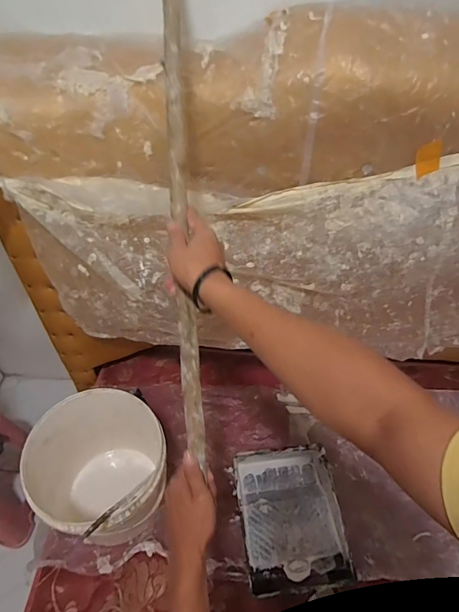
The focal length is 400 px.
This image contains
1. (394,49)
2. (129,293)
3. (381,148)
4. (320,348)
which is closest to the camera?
(320,348)

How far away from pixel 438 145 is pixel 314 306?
426 millimetres

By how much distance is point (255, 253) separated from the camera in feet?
2.903

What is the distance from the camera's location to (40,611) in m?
0.936

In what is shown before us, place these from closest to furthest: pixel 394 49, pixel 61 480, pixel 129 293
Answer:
pixel 394 49 < pixel 129 293 < pixel 61 480

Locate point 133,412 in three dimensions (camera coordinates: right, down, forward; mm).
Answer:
(-271, 299, 1116)

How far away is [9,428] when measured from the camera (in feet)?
4.216

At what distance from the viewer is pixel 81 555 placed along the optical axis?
1.011m

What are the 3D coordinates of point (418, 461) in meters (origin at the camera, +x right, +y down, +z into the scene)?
(0.150, 0.123, 0.315)

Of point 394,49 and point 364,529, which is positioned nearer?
point 394,49

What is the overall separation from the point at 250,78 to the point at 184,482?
2.215 feet

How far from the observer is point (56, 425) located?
93.7 centimetres

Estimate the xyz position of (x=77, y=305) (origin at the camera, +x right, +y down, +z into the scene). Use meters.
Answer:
(-0.389, -0.001, 1.013)

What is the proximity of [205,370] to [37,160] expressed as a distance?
81.9 centimetres

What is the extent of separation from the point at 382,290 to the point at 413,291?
10.1 cm

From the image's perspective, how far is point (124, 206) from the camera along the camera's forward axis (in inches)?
30.26

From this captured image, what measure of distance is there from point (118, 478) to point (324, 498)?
0.594m

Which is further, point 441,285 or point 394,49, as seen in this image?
point 441,285

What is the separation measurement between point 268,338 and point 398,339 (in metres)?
0.720

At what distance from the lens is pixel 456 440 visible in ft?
0.937

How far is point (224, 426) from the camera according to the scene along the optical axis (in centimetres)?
126.0

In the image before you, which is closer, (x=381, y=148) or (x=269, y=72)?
(x=269, y=72)

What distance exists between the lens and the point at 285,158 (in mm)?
813
